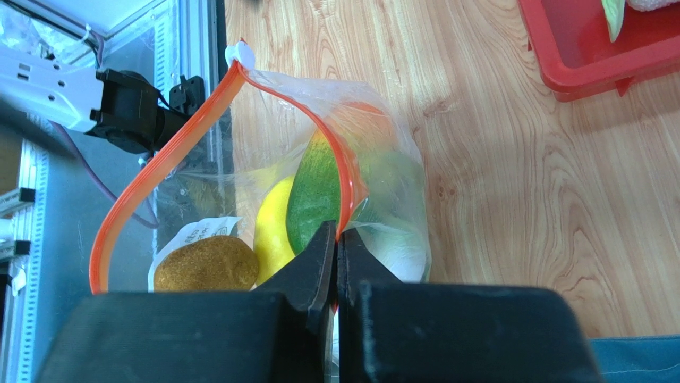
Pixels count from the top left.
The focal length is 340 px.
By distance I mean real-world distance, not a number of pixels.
the spot at [411, 114] to the spot at [441, 246] straight line - 145 mm
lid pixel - no lid in view
pixel of the orange-red zipper - [160, 167]
